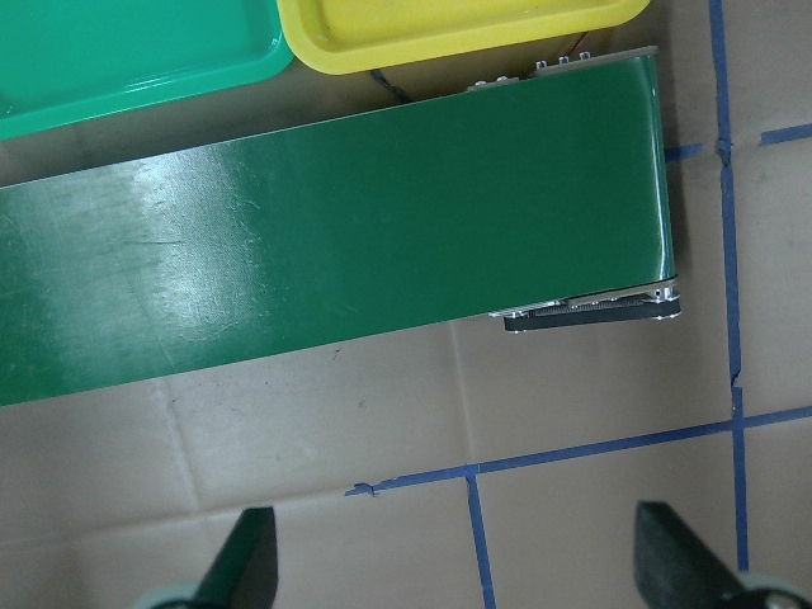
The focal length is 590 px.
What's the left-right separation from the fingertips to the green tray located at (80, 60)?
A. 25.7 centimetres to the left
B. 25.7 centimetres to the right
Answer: A.
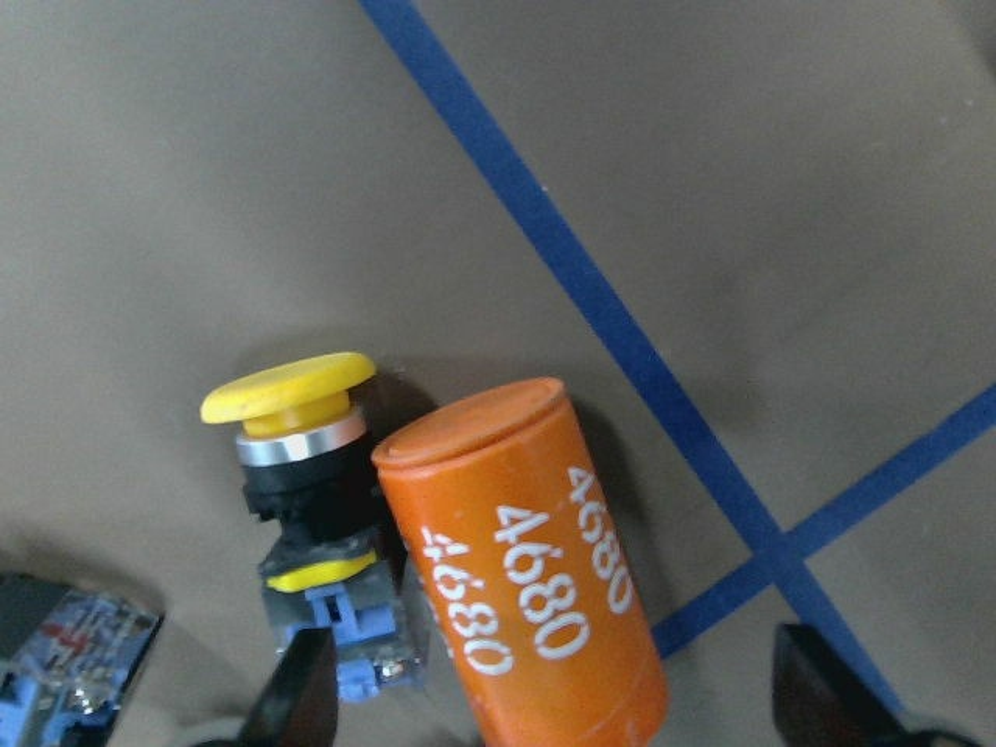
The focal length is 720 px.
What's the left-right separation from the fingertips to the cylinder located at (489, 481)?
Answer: 1.5 centimetres to the left
